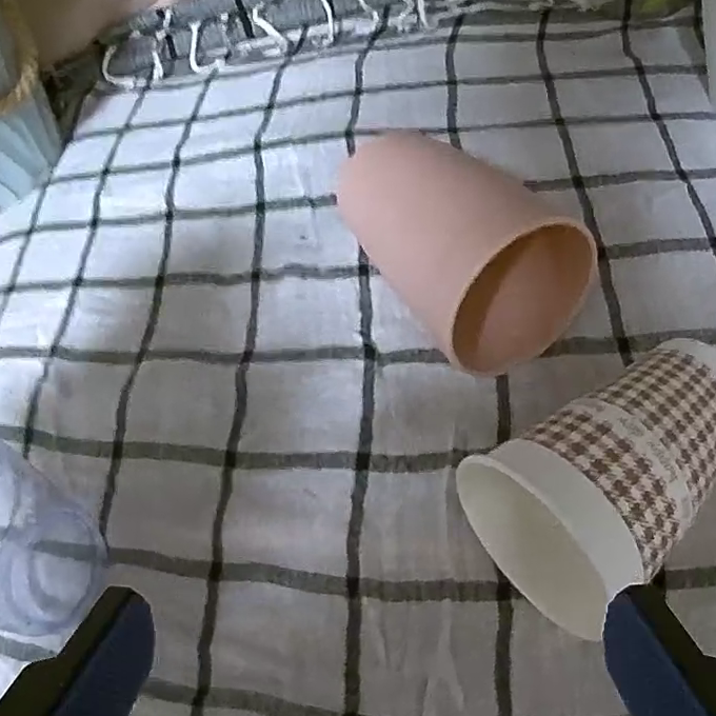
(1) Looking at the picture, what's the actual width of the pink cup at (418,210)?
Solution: 0.065 m
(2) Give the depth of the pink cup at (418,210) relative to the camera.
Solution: 0.242 m
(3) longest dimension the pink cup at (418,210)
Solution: 0.121 m
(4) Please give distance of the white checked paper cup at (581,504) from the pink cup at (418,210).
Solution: 0.133 m
